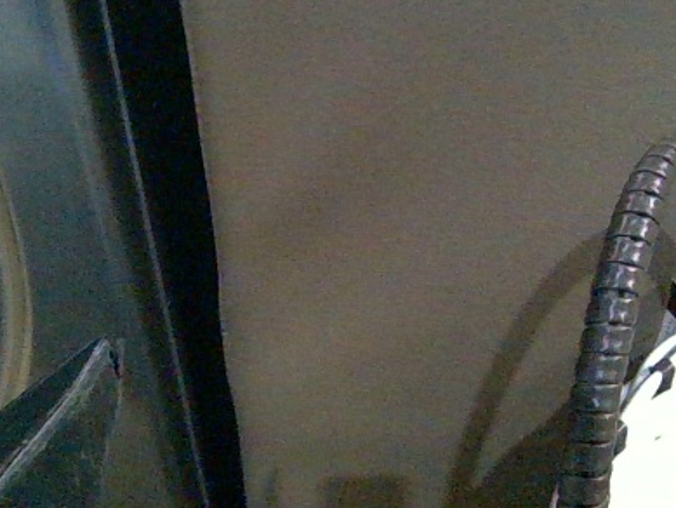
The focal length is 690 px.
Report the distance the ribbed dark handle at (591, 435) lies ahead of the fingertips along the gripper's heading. Approximately 30 millimetres
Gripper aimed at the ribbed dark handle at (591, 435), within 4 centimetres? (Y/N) N
